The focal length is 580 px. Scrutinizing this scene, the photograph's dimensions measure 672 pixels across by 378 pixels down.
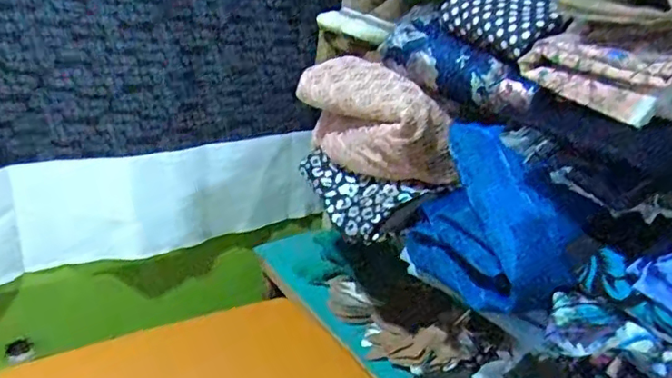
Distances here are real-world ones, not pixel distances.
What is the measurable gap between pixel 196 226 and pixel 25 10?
543mm

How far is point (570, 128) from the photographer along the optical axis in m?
0.69

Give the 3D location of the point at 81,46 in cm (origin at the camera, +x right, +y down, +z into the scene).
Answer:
(-43.8, -24.4, 99.0)

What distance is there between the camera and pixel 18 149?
1.01m

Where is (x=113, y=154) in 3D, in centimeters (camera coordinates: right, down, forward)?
(-42.6, -6.5, 110.0)

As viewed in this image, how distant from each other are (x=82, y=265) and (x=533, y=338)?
37.18 inches

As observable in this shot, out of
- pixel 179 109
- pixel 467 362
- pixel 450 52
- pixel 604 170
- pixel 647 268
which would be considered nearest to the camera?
pixel 647 268

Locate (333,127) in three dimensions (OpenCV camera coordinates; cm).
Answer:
(-0.4, -10.9, 102.8)

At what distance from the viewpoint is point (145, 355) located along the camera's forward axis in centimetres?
89.0

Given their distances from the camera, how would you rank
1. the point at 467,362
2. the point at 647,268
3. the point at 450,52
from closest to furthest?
1. the point at 647,268
2. the point at 450,52
3. the point at 467,362

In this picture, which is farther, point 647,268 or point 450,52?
point 450,52

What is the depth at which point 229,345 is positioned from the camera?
90.2cm

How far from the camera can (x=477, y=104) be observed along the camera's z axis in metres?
0.83

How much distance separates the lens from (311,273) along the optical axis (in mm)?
1230

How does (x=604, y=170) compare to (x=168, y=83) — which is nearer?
(x=604, y=170)

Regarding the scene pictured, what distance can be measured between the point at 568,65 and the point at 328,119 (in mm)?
465

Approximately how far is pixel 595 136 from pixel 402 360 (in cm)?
53.4

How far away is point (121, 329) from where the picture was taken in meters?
1.31

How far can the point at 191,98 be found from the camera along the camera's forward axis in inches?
44.87

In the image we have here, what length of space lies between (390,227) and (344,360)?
0.22m

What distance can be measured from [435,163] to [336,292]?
1.305 ft

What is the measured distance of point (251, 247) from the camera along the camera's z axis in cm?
141.1

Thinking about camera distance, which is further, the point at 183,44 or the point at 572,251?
the point at 183,44
